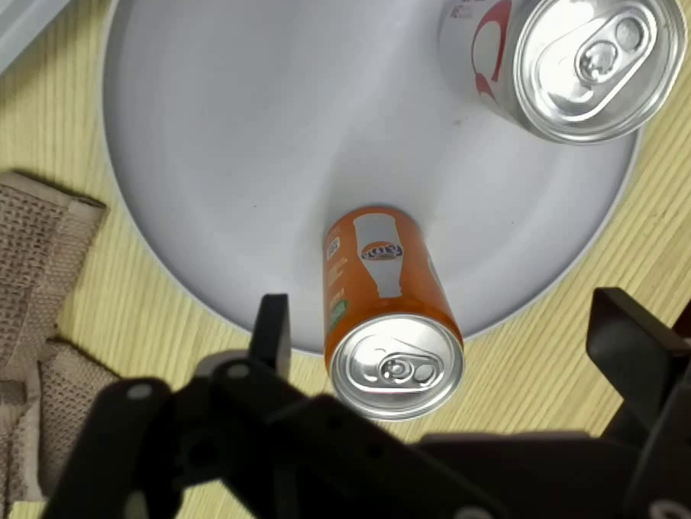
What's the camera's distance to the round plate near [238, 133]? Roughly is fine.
about 0.28 m
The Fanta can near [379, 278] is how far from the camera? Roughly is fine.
about 0.23 m
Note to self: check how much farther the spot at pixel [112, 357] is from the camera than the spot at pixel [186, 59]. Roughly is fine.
about 0.08 m
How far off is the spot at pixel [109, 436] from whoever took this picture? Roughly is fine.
about 0.09 m
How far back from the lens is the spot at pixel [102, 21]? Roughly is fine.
about 0.26 m
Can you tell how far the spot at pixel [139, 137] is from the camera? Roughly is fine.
about 0.27 m
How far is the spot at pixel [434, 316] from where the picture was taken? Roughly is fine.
about 0.22 m
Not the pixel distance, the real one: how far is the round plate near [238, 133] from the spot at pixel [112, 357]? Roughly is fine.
about 0.16 m
